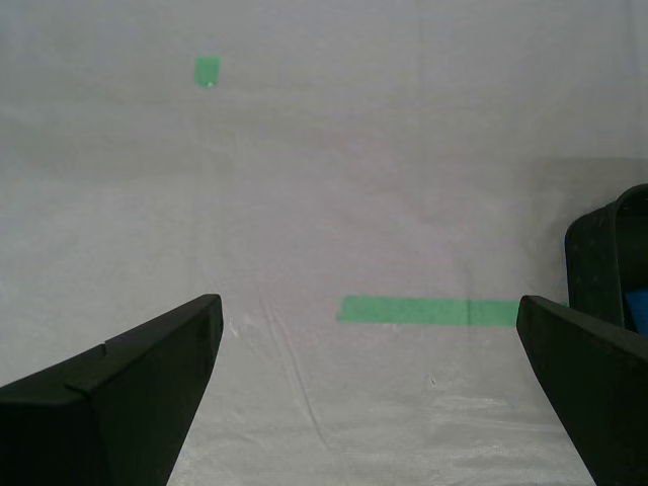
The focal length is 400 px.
1. What depth would a depth sensor at the camera report for the spot at (464, 369)?
A) 11 inches B) 2 inches C) 1 inch D) 5 inches
A
2. How far are the spot at (517, 148) and the spot at (499, 217) from each other?
2 inches
3. So how far away from us is the spot at (513, 102) in this picture?
A) 12 inches B) 6 inches
A
4. For the log: distance between the spot at (398, 307) and the spot at (446, 426)?
A) 4 inches B) 5 inches
A
5. Where along the depth axis is the spot at (517, 148), counting from the camera?
A) 17 inches B) 12 inches C) 24 inches
B
6. Tell me the distance between the camera and the spot at (398, 307).
A) 23 inches B) 11 inches
B
